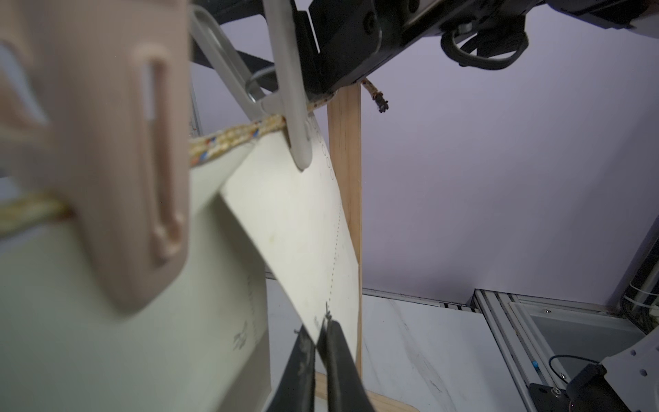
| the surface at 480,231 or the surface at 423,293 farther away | The surface at 423,293 |
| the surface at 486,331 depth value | 49.0 cm |
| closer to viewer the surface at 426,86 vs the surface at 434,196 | The surface at 426,86 |
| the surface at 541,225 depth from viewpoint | 49.4 cm |
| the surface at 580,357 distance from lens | 43.1 cm |
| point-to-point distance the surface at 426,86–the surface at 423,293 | 48.1 cm |
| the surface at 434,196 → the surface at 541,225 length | 22.8 cm |
